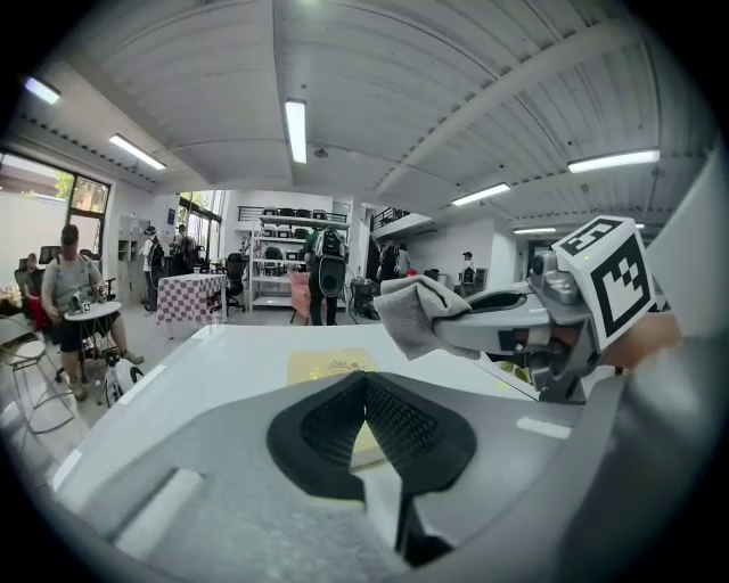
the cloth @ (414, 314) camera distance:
17.0 centimetres
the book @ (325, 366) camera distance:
29.8 centimetres
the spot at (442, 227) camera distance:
551.9 centimetres
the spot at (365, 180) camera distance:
350.3 centimetres
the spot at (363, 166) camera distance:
294.3 centimetres
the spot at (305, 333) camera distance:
55.2 centimetres
